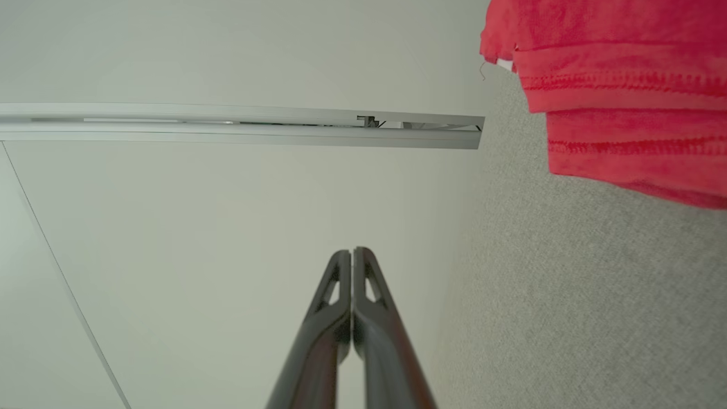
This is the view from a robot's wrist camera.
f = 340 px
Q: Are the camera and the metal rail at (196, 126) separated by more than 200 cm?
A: nope
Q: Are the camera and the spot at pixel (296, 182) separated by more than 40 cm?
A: yep
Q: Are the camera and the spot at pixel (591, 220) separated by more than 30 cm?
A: nope
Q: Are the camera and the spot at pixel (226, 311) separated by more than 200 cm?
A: nope
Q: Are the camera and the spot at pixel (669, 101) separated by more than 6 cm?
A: yep
